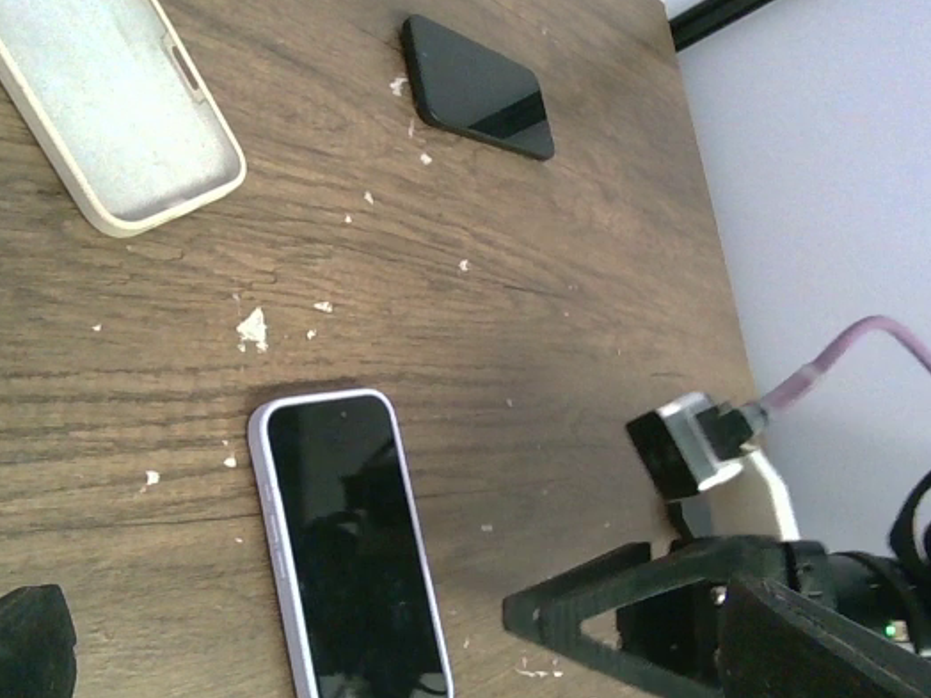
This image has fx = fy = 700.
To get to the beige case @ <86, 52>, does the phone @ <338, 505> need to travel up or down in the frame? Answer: up
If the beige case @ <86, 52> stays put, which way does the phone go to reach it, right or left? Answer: left
